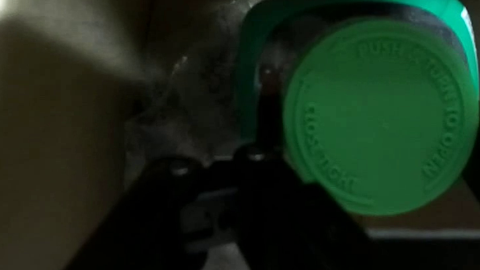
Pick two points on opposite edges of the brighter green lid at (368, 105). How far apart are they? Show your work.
Physical size ≈ 5.7 cm
Edge pixels: (301, 58), (460, 171)
Size in the image = √((460 − 301)² + (171 − 58)²) = 195 px
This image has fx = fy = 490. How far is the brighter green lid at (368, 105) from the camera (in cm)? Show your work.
Distance from the camera = focal length × physical size / size in the image = 490 × 5.7 / 195 = 14.3 cm
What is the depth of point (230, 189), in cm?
11.7
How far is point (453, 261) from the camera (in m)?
0.090
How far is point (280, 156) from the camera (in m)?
0.123
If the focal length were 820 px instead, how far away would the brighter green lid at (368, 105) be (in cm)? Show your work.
Distance from the camera = focal length × physical size / size in the image = 820 × 5.7 / 195 = 24.0 cm
